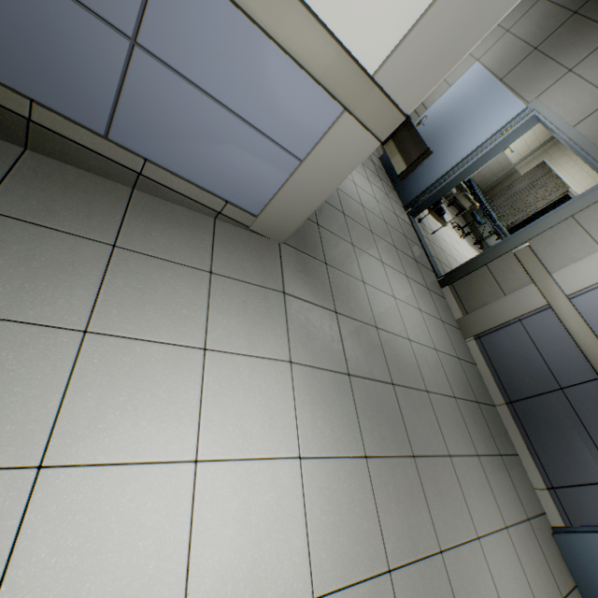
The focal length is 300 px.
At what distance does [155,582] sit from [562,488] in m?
3.62

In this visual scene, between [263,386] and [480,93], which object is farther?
[480,93]

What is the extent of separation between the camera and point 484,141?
14.6 feet

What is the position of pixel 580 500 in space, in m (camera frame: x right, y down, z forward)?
(2.57, 1.84, 2.73)

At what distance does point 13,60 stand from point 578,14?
6.33 m

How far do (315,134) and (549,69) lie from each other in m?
4.69

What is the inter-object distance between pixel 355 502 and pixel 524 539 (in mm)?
1947

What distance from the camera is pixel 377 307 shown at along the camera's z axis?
2799 millimetres

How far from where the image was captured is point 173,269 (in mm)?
1653

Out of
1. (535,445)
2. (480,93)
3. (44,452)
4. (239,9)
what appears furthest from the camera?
(480,93)

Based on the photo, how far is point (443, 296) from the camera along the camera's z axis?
4.26m

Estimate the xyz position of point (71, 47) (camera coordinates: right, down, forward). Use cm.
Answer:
(-96, -107, 127)

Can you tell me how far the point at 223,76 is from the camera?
1407mm

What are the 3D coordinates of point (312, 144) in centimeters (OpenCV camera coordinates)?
(8, -89, 172)

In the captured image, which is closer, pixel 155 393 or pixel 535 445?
pixel 155 393

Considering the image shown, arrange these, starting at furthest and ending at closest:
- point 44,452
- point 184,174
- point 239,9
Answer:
point 184,174
point 239,9
point 44,452

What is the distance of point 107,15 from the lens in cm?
120

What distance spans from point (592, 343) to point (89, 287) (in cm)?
418

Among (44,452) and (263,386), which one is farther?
(263,386)

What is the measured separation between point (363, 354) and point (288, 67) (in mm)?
1811

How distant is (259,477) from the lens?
132cm

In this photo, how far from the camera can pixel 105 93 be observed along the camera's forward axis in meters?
1.42

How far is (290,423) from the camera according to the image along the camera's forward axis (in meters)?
1.54
